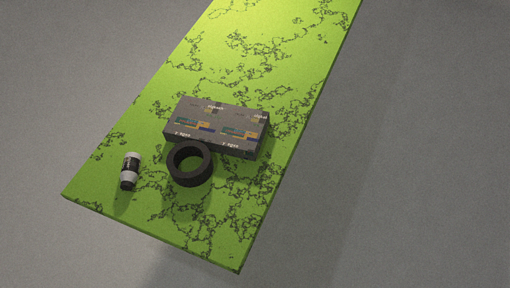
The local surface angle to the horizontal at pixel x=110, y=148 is 0°.
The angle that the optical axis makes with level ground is 55°.
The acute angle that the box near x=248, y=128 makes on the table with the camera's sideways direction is 17°.
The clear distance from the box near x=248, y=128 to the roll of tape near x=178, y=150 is 0.6 centimeters.
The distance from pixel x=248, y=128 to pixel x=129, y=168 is 31.5 centimeters.
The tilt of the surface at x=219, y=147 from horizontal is 89°.
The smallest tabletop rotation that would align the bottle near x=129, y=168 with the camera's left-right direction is 89°.
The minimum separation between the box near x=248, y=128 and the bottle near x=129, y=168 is 7.9 centimeters.
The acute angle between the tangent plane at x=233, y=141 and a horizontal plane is 0°.
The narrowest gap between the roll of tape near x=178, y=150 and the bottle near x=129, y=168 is 7.7 centimeters.
